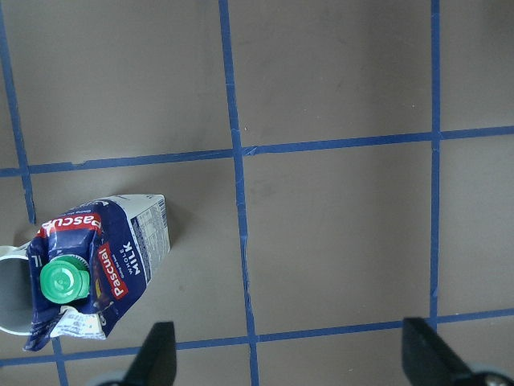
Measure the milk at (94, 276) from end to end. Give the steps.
Real size: about 10.7 cm
Edges: (85, 202), (102, 339)
Apparent size = sqrt((102 - 85)^2 + (339 - 202)^2) = 138 px
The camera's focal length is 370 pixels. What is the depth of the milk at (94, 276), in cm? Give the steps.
Distance = focal length * real size / apparent size = 370 * 10.7 / 138 = 28.7 cm
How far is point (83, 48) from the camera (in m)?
0.404
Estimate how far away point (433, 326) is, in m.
0.487
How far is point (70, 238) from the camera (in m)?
0.268
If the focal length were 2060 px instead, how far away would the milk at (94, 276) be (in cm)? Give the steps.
Distance = focal length * real size / apparent size = 2060 * 10.7 / 138 = 159.7 cm
